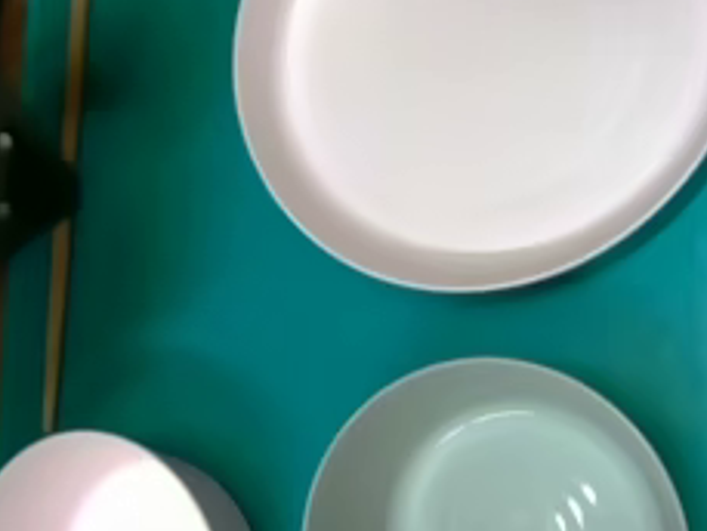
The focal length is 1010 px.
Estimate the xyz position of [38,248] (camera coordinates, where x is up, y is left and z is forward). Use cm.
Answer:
(0.7, 13.7, 44.0)

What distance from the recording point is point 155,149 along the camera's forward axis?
426 millimetres

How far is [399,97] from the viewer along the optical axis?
37.4 cm

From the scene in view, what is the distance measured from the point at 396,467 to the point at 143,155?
0.18 meters

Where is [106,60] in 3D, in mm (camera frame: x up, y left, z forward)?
(89, 107, 444)

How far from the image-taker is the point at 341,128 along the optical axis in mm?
381

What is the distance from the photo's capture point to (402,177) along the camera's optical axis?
368mm

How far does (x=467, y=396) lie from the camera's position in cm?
33.6

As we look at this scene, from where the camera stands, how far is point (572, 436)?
1.067ft

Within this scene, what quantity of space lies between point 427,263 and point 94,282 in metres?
0.16

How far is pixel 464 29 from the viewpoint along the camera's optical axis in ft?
1.21

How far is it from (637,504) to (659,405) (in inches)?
1.31

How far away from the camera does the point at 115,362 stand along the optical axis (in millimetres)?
419

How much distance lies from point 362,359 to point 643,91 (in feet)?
0.45

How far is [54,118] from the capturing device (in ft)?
1.46

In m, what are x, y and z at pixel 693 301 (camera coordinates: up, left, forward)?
(-0.012, -0.111, 0.324)

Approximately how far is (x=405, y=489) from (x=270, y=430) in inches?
2.52

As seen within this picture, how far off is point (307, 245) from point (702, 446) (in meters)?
0.16
